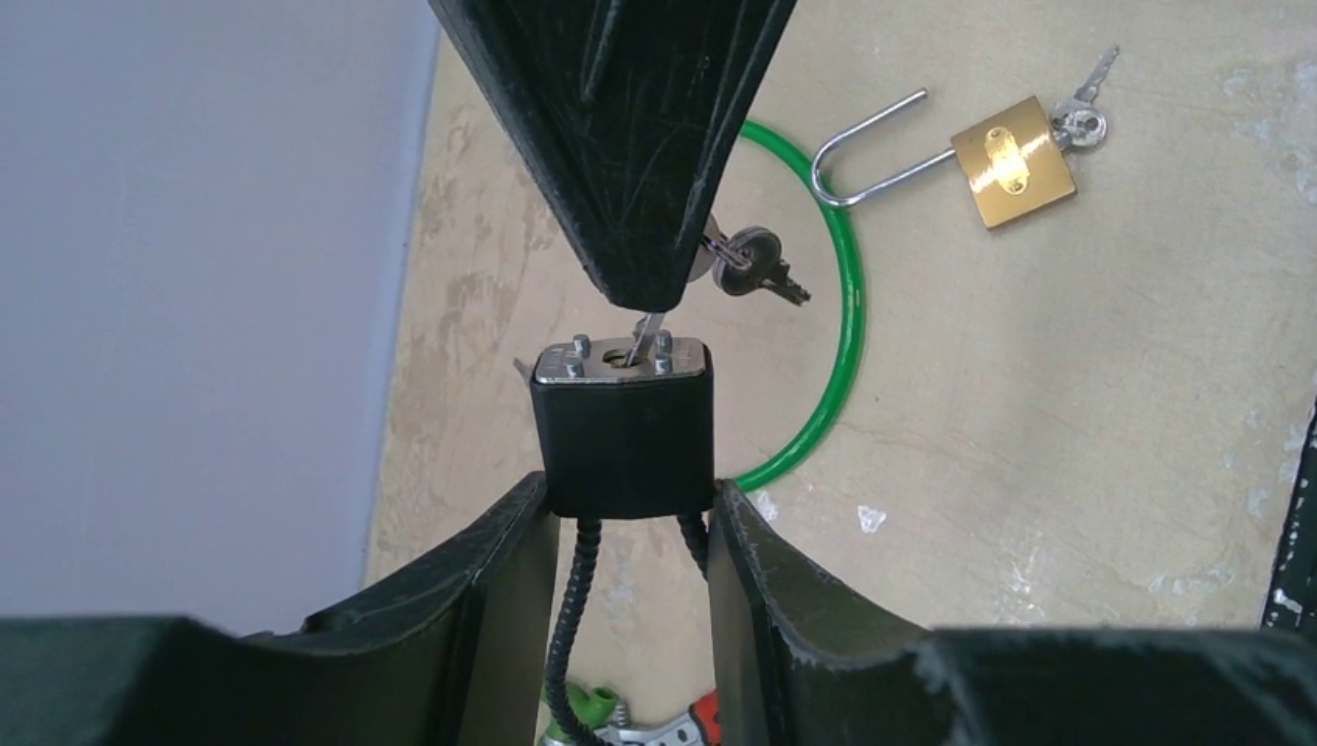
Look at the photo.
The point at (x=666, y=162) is 32 centimetres above the table.
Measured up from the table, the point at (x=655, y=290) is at 31 centimetres.
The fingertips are 28 centimetres off the table.
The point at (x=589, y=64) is 33 centimetres above the table.
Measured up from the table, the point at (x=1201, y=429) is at 0 centimetres.
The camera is 40 centimetres above the table.
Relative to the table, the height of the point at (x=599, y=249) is 32 centimetres.
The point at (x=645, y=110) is 32 centimetres above the table.
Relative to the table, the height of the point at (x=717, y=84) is 31 centimetres.
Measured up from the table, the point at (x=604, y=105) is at 33 centimetres.
